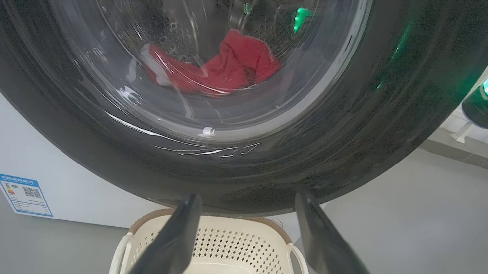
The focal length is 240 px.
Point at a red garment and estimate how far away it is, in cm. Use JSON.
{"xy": [244, 64], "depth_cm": 35.5}
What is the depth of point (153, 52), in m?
0.342
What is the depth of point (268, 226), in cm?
46.5
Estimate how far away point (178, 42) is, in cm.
34.8
